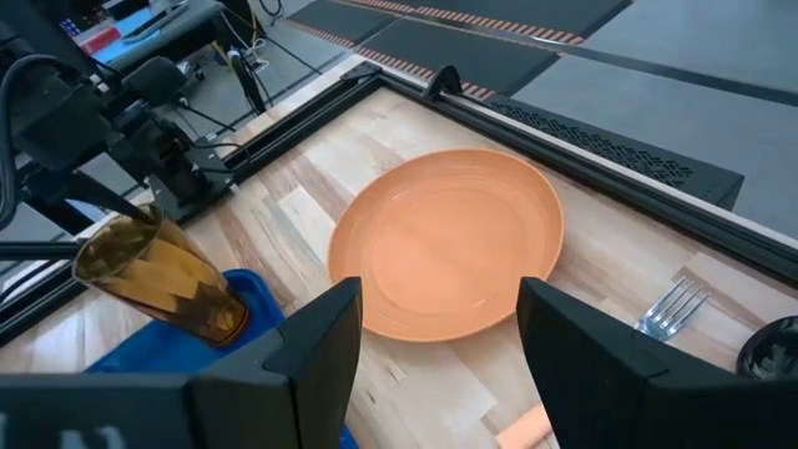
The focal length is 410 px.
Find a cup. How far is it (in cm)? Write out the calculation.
Pixel: (140, 261)
Edges: (148, 315), (188, 236)
Apparent span = √((188 - 148)² + (315 - 236)²) = 89 px
Actual span ≈ 8.0 cm
Depth = focal length × actual span / apparent span = 410 × 8.0 / 89 = 36.9 cm
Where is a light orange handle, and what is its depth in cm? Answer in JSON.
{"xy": [528, 430], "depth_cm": 30.7}
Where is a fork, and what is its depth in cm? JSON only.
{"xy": [663, 319], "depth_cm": 32.8}
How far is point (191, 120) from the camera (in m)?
3.052
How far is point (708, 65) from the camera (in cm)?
184.2
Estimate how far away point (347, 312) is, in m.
0.090
